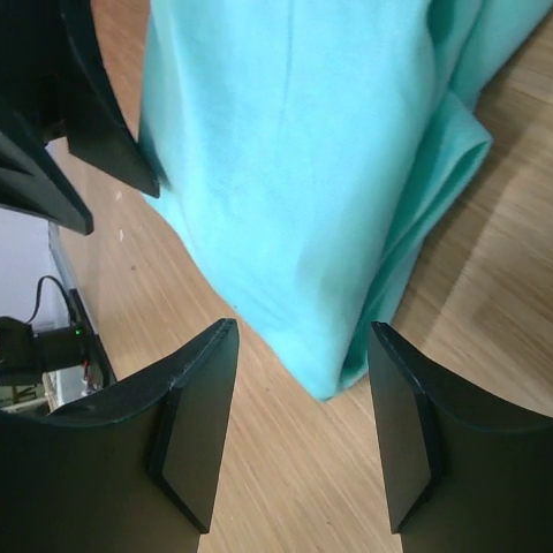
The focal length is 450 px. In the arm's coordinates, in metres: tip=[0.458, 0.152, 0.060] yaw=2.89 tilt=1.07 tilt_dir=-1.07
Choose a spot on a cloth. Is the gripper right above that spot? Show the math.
Cloth: at (312, 137)
Where the gripper would land: (349, 319)
Offset right in the image ≈ -0.011 m
Offset up in the image ≈ 0.063 m
Image right, in the arm's axes = (cos(yaw), sin(yaw)) = (cos(2.89), sin(2.89)) = (-0.969, 0.249)
Image up, in the arm's axes = (-sin(yaw), cos(yaw)) = (-0.249, -0.969)
Move = offset right · image right + offset up · image up = -0.011 · (-0.969, 0.249) + 0.063 · (-0.249, -0.969) = (-0.005, -0.064) m
Target = tip + move = (0.458, 0.152) + (-0.005, -0.064) = (0.453, 0.088) m
Distance to move = √((-0.005)² + (-0.064)²) = 0.064 m
Lined up (within 0.02 m)? 0.064 ≥ 0.02, so no
